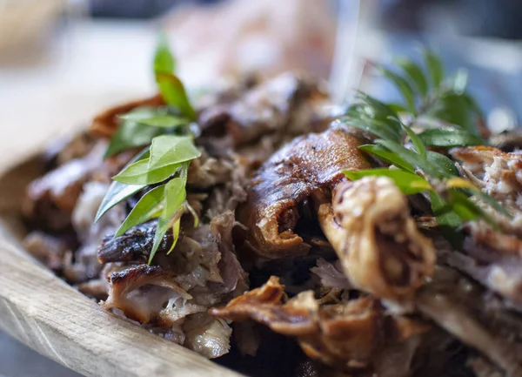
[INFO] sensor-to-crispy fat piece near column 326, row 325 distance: 12.0 inches
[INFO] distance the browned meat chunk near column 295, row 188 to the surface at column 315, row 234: 0.9 inches
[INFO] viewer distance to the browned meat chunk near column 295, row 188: 14.0 inches
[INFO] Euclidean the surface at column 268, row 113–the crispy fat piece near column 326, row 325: 7.8 inches
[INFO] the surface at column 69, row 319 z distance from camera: 13.7 inches
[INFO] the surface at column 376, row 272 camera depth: 11.5 inches
